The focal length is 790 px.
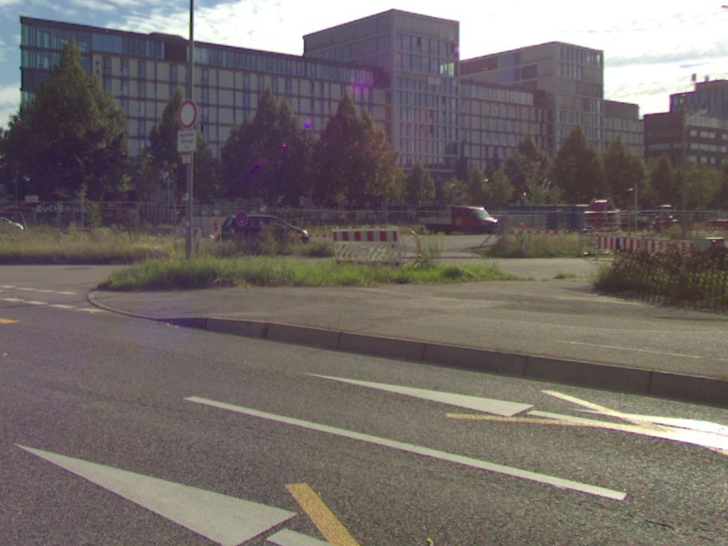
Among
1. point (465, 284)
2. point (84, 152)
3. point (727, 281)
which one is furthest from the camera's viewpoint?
point (84, 152)

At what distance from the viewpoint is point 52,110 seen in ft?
183

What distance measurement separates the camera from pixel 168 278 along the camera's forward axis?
15155mm

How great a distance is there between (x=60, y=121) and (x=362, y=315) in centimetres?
5213

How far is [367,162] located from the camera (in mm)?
76434

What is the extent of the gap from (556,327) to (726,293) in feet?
16.6

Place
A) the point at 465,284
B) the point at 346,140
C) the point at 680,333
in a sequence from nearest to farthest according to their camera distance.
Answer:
the point at 680,333, the point at 465,284, the point at 346,140

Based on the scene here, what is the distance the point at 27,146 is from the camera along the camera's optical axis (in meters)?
55.3

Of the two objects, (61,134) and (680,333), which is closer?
(680,333)

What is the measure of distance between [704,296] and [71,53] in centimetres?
5516

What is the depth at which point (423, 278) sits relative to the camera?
18.2 metres

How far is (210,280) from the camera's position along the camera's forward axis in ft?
49.6

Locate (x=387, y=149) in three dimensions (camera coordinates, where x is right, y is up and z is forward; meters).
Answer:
(2.14, 11.59, 77.94)

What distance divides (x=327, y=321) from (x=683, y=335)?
3.70 metres

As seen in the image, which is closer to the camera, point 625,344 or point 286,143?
point 625,344

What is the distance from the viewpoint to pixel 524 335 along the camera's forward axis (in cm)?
894

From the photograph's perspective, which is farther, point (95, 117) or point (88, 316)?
point (95, 117)

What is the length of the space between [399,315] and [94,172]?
50.9 metres

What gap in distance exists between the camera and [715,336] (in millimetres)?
9361

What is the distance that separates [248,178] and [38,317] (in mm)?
59448

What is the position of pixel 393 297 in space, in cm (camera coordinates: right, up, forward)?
(45, -39, 1384)

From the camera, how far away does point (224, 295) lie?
536 inches

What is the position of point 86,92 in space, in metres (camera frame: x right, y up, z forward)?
(-21.89, 13.83, 59.49)
